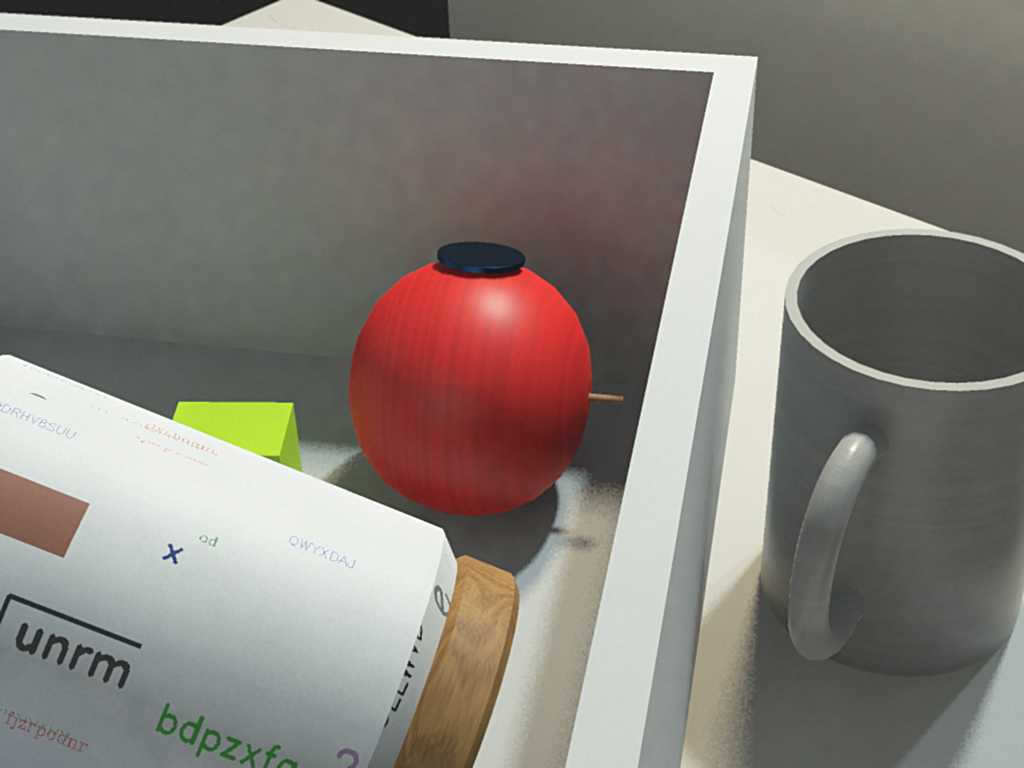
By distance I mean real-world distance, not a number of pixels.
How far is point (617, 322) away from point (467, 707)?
23.3 cm

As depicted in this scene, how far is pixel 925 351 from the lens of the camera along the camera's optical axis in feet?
1.509

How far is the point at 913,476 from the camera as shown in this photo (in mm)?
398

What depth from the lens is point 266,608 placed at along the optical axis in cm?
31.3

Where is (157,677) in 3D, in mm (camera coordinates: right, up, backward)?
(-68, -56, -307)

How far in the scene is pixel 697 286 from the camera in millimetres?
380

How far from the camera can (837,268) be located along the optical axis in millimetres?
438

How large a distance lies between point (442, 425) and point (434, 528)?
0.318 ft

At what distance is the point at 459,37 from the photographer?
0.945 meters

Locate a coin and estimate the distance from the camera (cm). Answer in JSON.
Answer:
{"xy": [481, 257], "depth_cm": 46.8}

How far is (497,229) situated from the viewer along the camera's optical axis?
519 mm

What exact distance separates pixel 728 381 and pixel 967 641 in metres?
0.107

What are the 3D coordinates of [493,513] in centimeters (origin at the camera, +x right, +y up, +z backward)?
(-0.6, -3.9, -47.9)

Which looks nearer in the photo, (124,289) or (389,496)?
(389,496)

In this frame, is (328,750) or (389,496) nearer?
(328,750)

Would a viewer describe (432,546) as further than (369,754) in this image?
Yes

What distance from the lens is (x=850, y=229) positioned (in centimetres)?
62.8

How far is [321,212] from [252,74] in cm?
5.1
